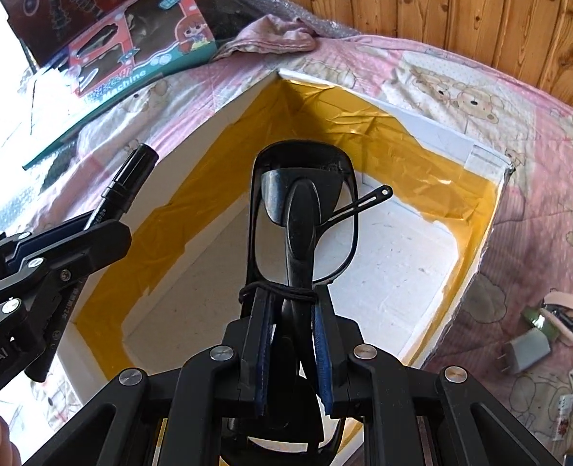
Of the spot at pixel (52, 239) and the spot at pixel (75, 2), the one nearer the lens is the spot at pixel (52, 239).
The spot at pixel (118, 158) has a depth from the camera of 42.8 centimetres.
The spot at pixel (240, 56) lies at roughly 48.1 centimetres from the camera.
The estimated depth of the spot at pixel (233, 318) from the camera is 27.4 centimetres.
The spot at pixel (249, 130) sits 27.7 centimetres from the camera.
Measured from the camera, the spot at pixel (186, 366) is 7.4 centimetres away.
